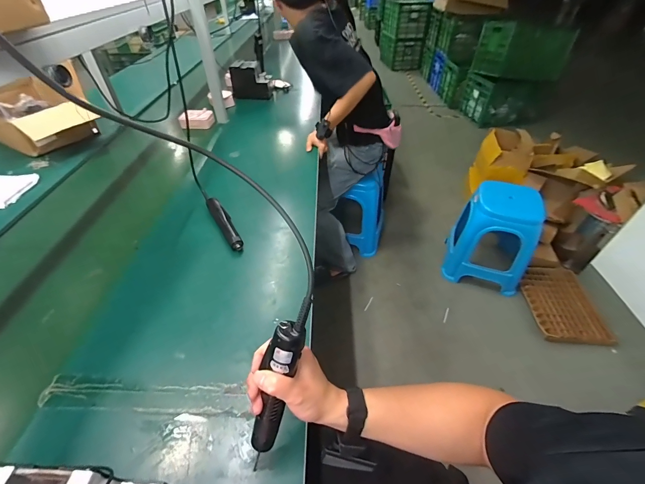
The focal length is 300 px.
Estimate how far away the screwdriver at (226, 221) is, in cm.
80.7
